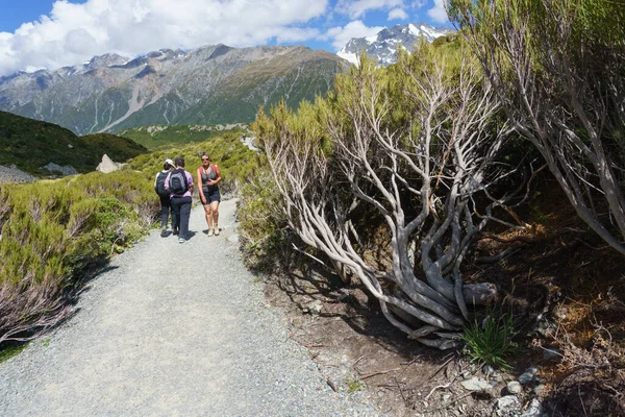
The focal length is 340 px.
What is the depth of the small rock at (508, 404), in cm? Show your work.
Edge pixels: (495, 406), (521, 406)
True span ≈ 23.0 cm
Span in pixels = 521 - 495 = 26 px
Distance = focal length · true span / span in pixels = 340 · 23.0 / 26 = 300.8 cm
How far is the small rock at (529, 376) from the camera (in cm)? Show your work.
Edge pixels: (519, 383), (537, 368)
True span ≈ 21.9 cm
Span in pixels = √((537 - 519)² + (383 - 368)²) = 23 px
Distance = focal length · true span / span in pixels = 340 · 21.9 / 23 = 323.7 cm
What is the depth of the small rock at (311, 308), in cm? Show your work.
Edge pixels: (303, 307), (323, 307)
True span ≈ 35.0 cm
Span in pixels = 323 - 303 = 20 px
Distance = focal length · true span / span in pixels = 340 · 35.0 / 20 = 595.0 cm
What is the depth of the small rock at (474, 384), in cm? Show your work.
Edge pixels: (461, 384), (491, 384)
True span ≈ 30.1 cm
Span in pixels = 491 - 461 = 30 px
Distance = focal length · true span / span in pixels = 340 · 30.1 / 30 = 341.1 cm
